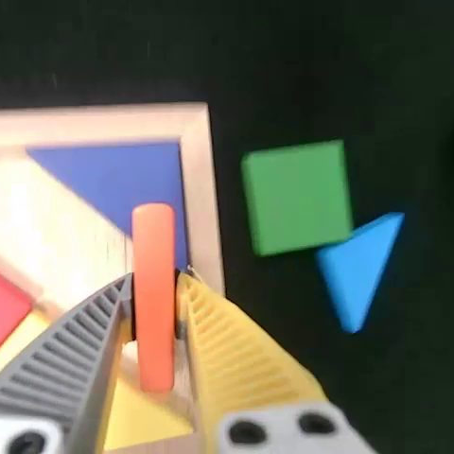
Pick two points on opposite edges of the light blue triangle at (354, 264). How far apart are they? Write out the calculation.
Actual span ≈ 2.5 cm
Endpoints: (319, 251), (381, 275)
Apparent span = √((381 − 319)² + (275 − 251)²) = 66 px
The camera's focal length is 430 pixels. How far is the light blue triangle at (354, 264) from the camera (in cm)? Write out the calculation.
Depth = focal length × actual span / apparent span = 430 × 2.5 / 66 = 16.3 cm
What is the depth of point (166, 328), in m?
0.115
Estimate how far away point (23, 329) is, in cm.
13.5
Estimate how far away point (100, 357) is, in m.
0.093
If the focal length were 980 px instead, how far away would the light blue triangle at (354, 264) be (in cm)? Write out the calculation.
Depth = focal length × actual span / apparent span = 980 × 2.5 / 66 = 37.1 cm
